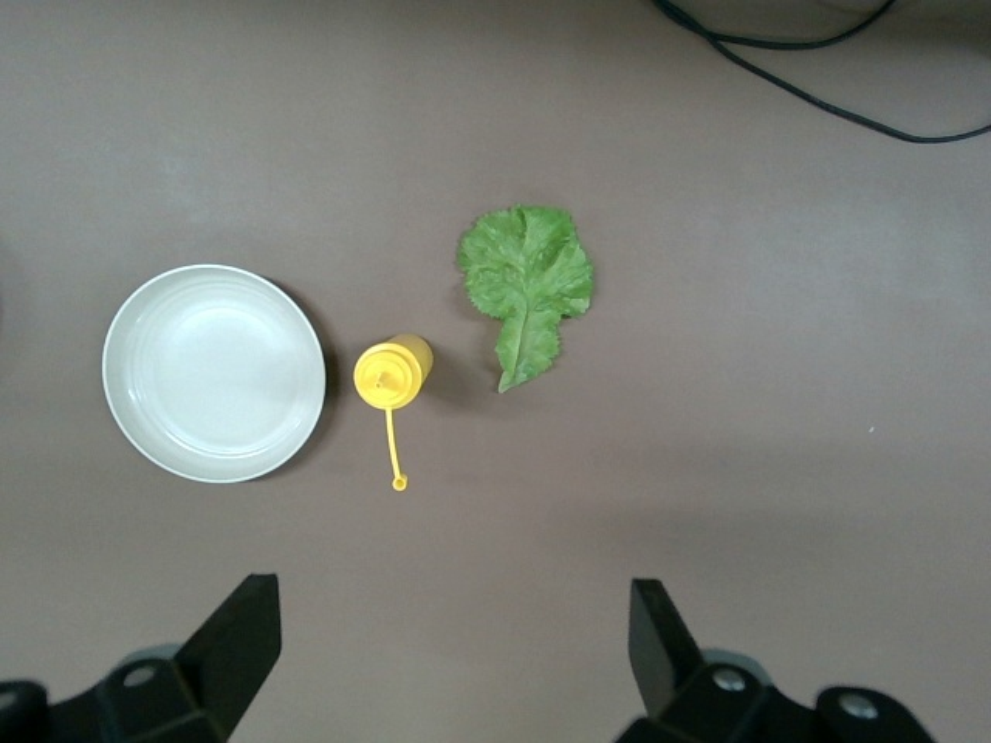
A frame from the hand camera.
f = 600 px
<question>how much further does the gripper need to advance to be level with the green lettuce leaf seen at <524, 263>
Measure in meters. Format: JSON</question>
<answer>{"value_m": 0.388}</answer>
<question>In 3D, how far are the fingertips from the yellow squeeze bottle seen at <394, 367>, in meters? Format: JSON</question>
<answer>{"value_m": 0.261}</answer>
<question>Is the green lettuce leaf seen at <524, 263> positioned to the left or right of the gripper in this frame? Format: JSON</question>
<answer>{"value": "right"}</answer>
